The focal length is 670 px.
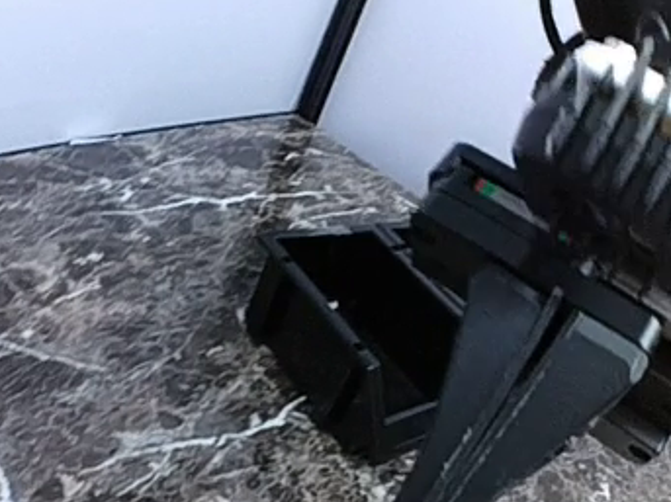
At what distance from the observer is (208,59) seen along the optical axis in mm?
786

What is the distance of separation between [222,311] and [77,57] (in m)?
0.318

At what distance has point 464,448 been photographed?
0.498 feet

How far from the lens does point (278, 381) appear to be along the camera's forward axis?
482mm

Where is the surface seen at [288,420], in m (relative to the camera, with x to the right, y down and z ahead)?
(-0.032, 0.117, 0.453)

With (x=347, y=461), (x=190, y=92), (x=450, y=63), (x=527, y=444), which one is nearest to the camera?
(x=527, y=444)

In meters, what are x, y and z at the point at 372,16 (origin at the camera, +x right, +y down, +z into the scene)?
(0.054, -0.335, 0.920)

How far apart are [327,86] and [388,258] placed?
49.6 cm

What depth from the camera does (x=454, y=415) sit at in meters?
0.154

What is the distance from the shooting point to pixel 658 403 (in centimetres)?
17.7

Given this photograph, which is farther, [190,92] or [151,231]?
[190,92]

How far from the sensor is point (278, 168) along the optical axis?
0.769m

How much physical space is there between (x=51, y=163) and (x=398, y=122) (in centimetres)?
49.8

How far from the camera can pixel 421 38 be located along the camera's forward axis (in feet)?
2.895

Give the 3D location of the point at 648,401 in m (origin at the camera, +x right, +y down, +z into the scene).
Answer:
(0.091, 0.043, 0.178)

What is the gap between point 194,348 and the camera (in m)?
0.476

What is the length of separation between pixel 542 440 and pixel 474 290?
40 millimetres

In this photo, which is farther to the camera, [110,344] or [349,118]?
[349,118]

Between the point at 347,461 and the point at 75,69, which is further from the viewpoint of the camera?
the point at 75,69

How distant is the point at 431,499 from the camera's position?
5.91 inches

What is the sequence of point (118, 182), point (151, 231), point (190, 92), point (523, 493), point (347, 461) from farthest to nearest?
point (190, 92) → point (118, 182) → point (151, 231) → point (523, 493) → point (347, 461)

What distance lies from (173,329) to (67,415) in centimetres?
11.9

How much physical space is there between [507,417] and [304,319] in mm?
320
